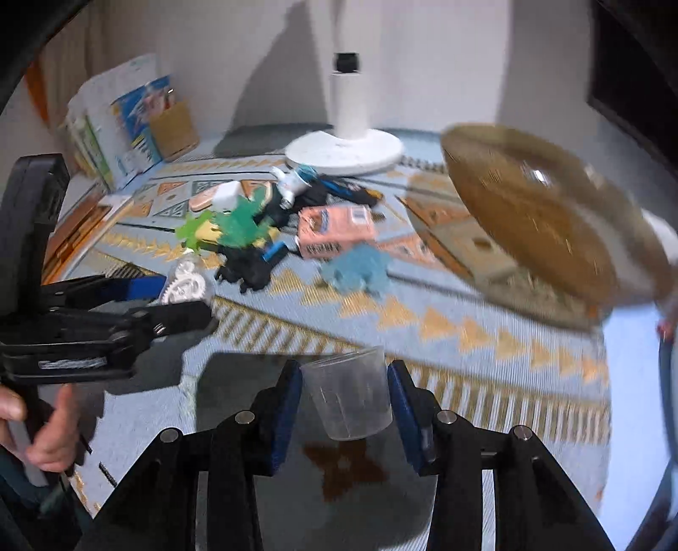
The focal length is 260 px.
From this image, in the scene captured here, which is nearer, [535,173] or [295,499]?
[295,499]

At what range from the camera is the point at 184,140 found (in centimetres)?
40.7

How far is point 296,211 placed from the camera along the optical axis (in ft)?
0.737

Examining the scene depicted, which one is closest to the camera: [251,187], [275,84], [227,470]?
[227,470]

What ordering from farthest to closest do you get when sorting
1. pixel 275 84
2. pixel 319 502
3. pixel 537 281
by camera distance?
1. pixel 275 84
2. pixel 537 281
3. pixel 319 502

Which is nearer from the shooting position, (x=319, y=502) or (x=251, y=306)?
(x=319, y=502)

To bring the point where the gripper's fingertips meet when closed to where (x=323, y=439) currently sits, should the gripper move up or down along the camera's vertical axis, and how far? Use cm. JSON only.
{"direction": "down", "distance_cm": 3.6}

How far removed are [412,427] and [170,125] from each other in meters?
0.623

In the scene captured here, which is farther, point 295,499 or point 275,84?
point 275,84

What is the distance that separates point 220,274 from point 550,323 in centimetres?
25.2

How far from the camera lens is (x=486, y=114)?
0.867ft

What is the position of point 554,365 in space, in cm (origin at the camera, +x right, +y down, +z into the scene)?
(14.5, 4.5, 13.0)

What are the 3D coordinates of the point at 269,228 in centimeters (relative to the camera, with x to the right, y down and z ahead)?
(-5.1, -5.1, 17.6)

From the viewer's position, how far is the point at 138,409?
0.129 meters

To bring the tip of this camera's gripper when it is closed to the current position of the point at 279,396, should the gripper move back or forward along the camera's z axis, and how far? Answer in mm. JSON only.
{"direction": "back", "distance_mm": 42}

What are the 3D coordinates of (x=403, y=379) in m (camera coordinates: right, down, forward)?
(0.024, 0.031, 0.098)

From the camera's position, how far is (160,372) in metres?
0.146

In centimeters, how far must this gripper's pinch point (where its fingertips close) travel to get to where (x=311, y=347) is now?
3.3

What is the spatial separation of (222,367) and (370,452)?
101mm

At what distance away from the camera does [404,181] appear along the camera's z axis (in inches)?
10.44

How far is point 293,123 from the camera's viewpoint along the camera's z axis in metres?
0.396

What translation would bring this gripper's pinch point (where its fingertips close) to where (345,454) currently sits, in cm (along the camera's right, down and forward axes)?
(0.1, 4.2, -1.3)

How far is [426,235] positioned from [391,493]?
192 mm

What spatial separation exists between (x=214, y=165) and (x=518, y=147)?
44.8 cm

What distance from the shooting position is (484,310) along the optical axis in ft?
0.529

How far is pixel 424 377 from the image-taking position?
0.455ft

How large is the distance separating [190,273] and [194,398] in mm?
97
